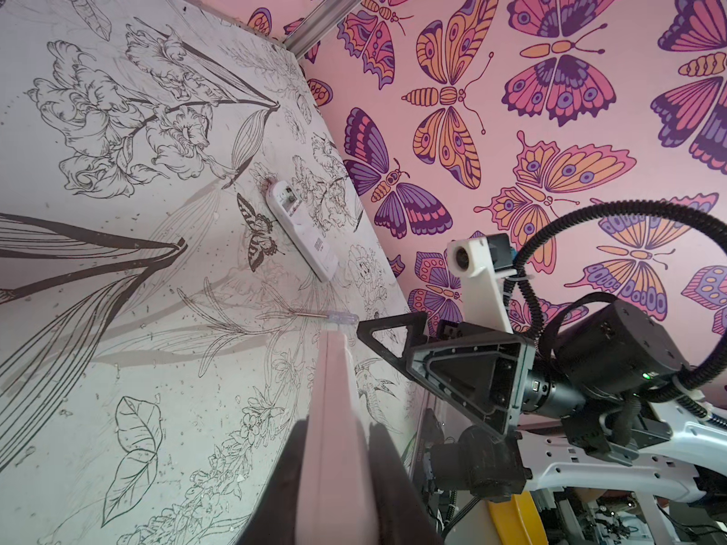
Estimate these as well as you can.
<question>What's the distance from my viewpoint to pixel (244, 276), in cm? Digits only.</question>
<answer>32.2</answer>
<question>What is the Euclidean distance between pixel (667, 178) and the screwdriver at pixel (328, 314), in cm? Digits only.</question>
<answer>62.6</answer>
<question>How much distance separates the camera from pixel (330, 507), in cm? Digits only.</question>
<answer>6.1</answer>
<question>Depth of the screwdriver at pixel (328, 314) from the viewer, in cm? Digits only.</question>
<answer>43.0</answer>
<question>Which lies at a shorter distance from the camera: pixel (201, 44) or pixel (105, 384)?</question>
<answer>pixel (105, 384)</answer>
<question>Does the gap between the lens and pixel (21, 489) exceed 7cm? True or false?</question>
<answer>True</answer>
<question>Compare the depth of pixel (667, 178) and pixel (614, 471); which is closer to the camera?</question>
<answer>pixel (614, 471)</answer>
